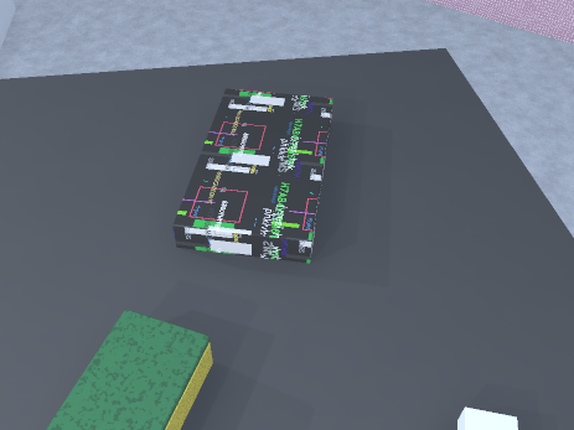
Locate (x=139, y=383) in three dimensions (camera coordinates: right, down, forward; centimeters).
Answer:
(-10.5, 12.0, 40.0)

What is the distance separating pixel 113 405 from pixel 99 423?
0.046ft

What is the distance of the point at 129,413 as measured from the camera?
384mm

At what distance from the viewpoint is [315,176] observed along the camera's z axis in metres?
0.566

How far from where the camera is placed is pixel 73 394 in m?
0.393

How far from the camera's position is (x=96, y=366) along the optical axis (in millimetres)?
409

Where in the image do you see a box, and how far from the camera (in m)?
(258,177), 0.564 m

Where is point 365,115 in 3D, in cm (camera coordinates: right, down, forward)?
(9.6, -12.1, 69.3)

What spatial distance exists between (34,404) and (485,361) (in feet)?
1.172

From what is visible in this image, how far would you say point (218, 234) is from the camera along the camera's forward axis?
0.517 m

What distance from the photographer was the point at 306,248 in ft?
1.684

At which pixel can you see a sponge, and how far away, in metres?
(129, 403), 0.389 metres

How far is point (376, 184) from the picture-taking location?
23.91 inches

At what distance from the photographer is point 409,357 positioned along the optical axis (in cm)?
46.1

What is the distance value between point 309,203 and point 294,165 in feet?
0.188
